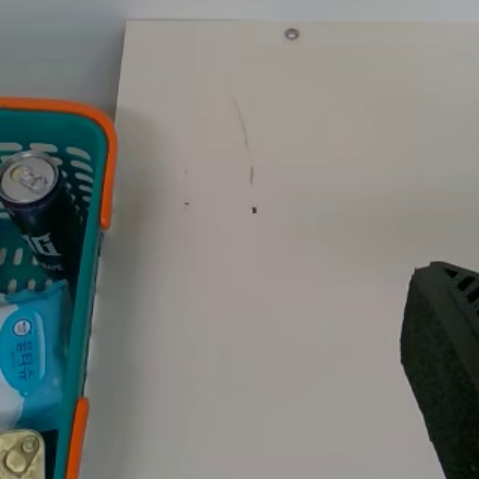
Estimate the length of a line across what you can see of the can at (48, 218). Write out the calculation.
Actual size ≈ 5.4 cm
Opposite edges: (21, 233), (76, 205)
Size in pixels = √((76 - 21)² + (233 - 205)²) = 62 px
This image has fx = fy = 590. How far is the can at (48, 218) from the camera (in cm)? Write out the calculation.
Distance from the camera = focal length · actual size / size in pixels = 590 · 5.4 / 62 = 51.4 cm
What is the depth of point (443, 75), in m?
0.573
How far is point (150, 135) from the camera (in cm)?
53.7
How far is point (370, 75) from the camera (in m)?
0.571
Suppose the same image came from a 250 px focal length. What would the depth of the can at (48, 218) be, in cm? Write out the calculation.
Distance from the camera = focal length · actual size / size in pixels = 250 · 5.4 / 62 = 21.8 cm
